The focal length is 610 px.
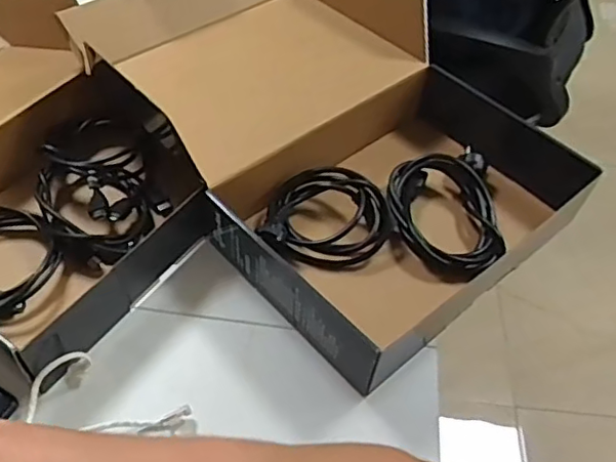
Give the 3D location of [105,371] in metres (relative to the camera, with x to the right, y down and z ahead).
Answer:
(-0.184, 0.127, 0.544)

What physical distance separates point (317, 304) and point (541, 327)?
110.3 cm

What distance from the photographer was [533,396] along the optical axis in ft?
4.881

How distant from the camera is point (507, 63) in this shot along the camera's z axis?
48.47 inches

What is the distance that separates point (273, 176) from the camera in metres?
0.648

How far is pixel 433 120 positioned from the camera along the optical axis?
3.087ft

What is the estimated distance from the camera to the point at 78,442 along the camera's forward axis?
209 millimetres

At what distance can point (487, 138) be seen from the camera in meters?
0.871

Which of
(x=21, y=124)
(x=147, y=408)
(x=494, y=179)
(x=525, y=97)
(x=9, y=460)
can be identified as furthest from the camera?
(x=525, y=97)

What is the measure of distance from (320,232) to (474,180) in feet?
0.582

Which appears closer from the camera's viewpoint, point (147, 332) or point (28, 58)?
point (147, 332)

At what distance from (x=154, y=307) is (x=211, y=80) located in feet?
0.951

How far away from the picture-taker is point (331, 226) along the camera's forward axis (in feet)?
2.207

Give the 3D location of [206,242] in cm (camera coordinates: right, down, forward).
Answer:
(-10.9, 1.2, 64.8)

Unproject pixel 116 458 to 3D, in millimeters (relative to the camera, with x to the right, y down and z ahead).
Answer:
(-67, 79, 209)

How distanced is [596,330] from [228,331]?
1.170 metres

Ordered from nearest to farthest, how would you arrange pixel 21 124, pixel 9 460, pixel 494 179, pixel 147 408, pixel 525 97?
1. pixel 9 460
2. pixel 147 408
3. pixel 21 124
4. pixel 494 179
5. pixel 525 97

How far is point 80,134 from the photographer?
720 millimetres

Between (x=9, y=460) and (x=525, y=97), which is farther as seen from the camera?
(x=525, y=97)

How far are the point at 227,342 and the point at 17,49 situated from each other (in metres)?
0.528

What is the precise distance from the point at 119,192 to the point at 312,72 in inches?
10.50

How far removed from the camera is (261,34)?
0.776 meters

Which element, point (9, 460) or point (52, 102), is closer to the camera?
point (9, 460)
